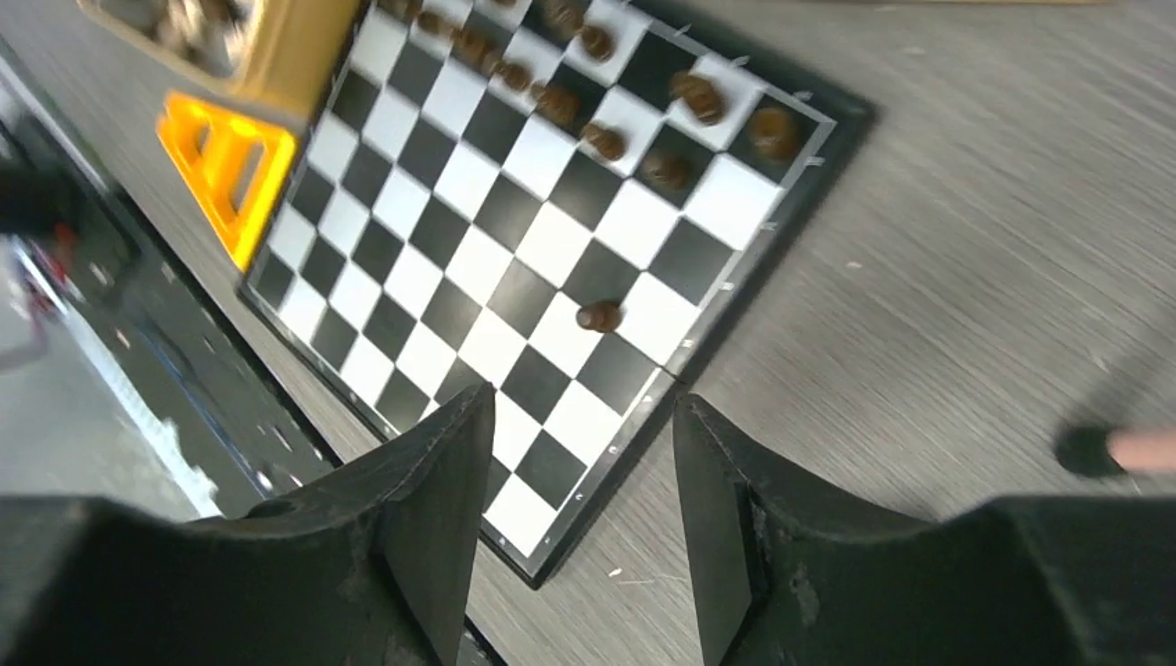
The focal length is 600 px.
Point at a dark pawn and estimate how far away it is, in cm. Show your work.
Pixel: (598, 318)
Edges: (576, 317), (620, 317)
Apparent span = 620 - 576 = 44 px
Actual span ≈ 2.2 cm
Distance = focal length * actual span / apparent span = 600 * 2.2 / 44 = 30.0 cm
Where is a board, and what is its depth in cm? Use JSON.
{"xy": [459, 228], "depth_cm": 32.4}
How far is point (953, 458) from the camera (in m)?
0.251
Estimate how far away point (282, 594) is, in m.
0.052
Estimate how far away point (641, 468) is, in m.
0.308
